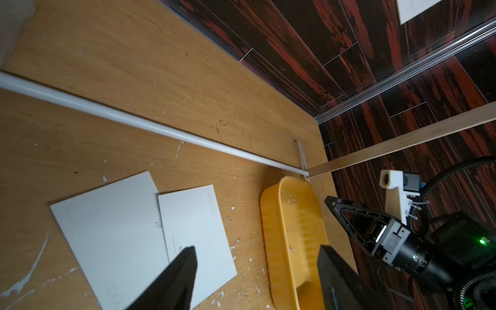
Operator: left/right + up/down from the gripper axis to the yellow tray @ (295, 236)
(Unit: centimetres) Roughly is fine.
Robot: In gripper coordinates, pointing the fingers straight at the yellow tray @ (295, 236) calls for a shift of 10 cm to the right and 26 cm down.
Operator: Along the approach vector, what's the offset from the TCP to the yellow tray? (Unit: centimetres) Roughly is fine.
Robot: Along the tool axis, the yellow tray sits beyond the tool tip by 23 cm.
